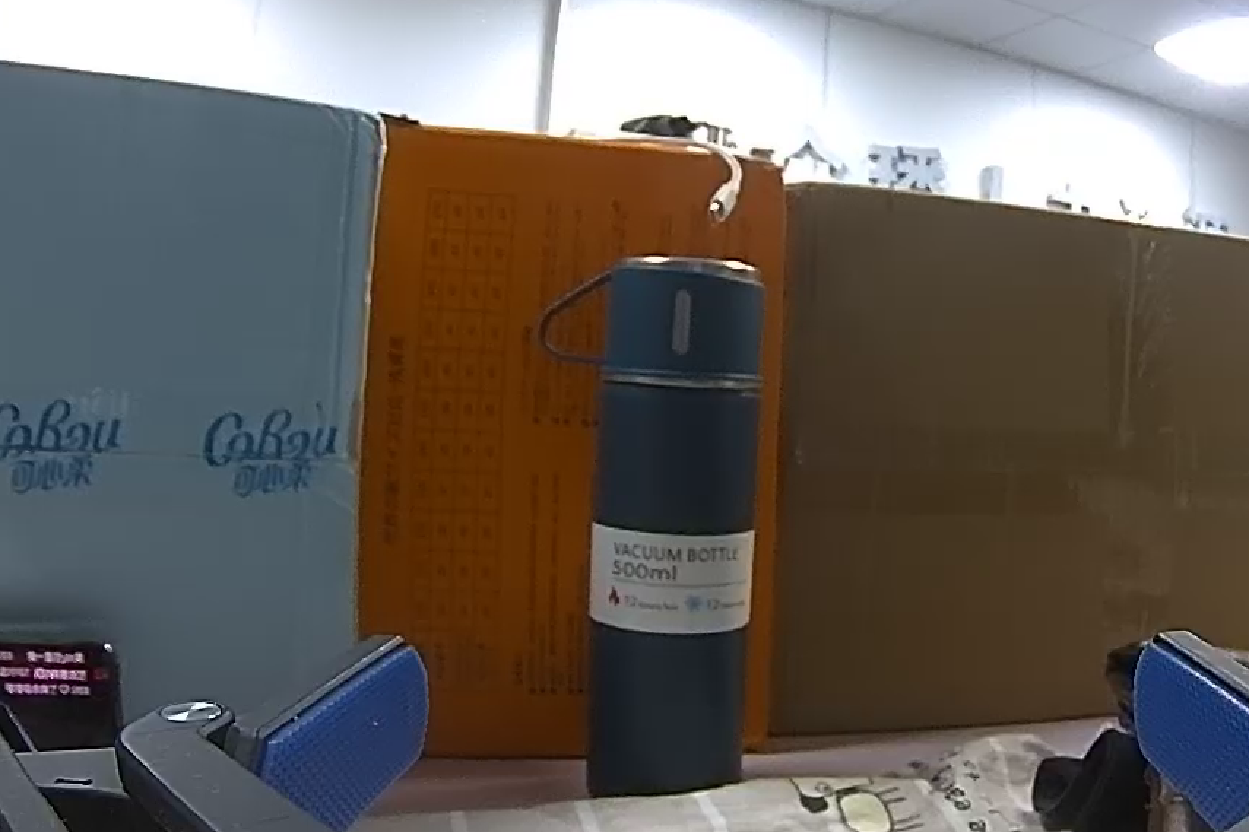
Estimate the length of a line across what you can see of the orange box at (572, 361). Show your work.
True span ≈ 26.4 cm
Opposite edges: (560, 754), (579, 139)
Apparent span = √((579 − 560)² + (754 − 139)²) = 615 px
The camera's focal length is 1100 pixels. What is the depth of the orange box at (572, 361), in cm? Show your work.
Depth = focal length × true span / apparent span = 1100 × 26.4 / 615 = 47.2 cm
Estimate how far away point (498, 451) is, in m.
0.444
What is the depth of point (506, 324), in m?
0.444
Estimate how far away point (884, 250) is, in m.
0.525
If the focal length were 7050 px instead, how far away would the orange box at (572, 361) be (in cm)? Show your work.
Depth = focal length × true span / apparent span = 7050 × 26.4 / 615 = 302.6 cm
